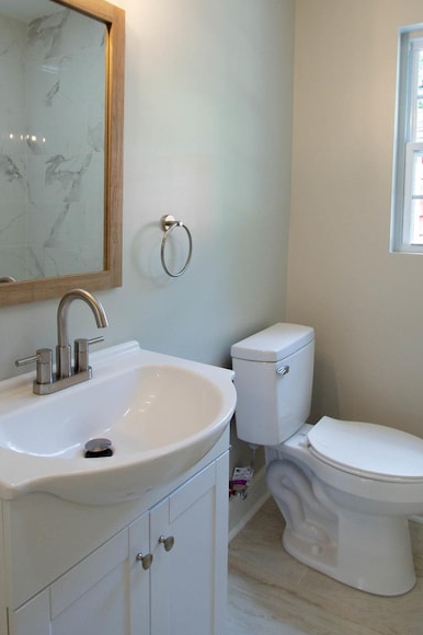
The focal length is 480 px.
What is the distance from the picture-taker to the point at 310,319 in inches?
92.9

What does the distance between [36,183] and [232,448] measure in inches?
54.0

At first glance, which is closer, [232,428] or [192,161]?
[192,161]

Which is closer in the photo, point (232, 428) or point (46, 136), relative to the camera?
point (46, 136)

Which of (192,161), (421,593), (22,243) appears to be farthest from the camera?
(421,593)

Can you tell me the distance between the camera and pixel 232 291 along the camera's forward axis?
1903 millimetres

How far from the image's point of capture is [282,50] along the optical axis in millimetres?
2021

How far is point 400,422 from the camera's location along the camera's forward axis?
2.23 metres

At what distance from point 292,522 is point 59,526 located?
54.9 inches

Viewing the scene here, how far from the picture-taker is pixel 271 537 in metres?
2.13

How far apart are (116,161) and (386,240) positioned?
4.39 feet

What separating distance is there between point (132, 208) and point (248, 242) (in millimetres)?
724

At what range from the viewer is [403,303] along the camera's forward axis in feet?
6.95

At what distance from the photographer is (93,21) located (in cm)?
112

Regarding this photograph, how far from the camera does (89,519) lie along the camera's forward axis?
909mm

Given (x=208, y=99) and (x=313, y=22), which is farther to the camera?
(x=313, y=22)

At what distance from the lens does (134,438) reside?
47.6 inches

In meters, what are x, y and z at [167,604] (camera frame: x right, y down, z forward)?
(-0.10, 0.63, 1.17)

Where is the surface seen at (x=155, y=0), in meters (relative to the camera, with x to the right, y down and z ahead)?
(-0.17, -0.95, 1.30)

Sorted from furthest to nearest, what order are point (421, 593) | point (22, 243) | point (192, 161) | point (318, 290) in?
1. point (318, 290)
2. point (421, 593)
3. point (192, 161)
4. point (22, 243)

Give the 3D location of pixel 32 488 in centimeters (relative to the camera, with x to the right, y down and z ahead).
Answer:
(-27, 25, 76)

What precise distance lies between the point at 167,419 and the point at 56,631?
18.2 inches

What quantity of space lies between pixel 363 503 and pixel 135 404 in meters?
0.93
